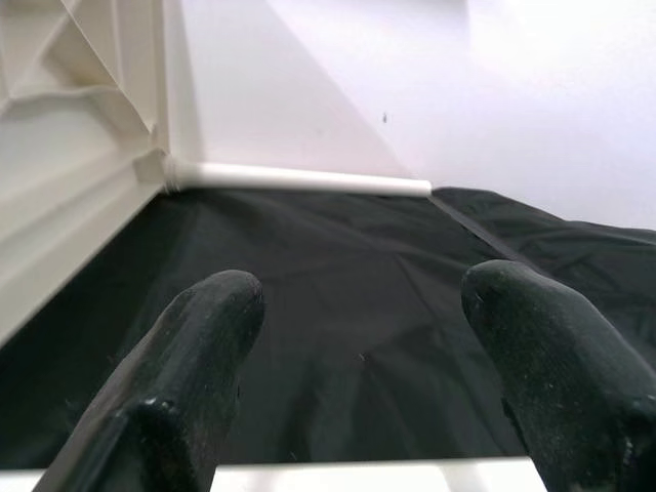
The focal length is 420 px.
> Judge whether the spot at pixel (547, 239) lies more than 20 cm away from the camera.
Yes
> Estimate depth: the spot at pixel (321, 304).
Approx. 0.303 m
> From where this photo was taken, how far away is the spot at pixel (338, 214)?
Approx. 0.531 m
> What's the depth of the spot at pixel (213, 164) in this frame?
Approx. 0.605 m
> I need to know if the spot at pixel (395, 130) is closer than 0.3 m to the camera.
No
